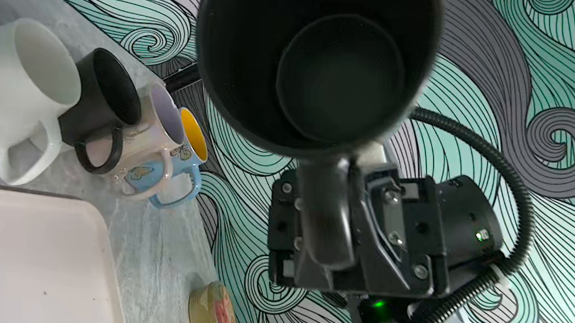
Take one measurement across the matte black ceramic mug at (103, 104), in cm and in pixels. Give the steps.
True size ≈ 12.3 cm
Opposite edges: (84, 167), (118, 61)
Apparent size = sqrt((118 - 84)^2 + (167 - 61)^2) = 111 px
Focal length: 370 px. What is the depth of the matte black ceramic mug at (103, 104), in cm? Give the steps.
Distance from the camera = focal length * true size / apparent size = 370 * 12.3 / 111 = 41.0 cm
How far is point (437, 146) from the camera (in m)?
0.773
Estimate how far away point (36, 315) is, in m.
0.322
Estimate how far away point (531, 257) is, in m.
0.686
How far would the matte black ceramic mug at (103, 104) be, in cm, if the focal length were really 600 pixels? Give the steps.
Distance from the camera = focal length * true size / apparent size = 600 * 12.3 / 111 = 66.5 cm
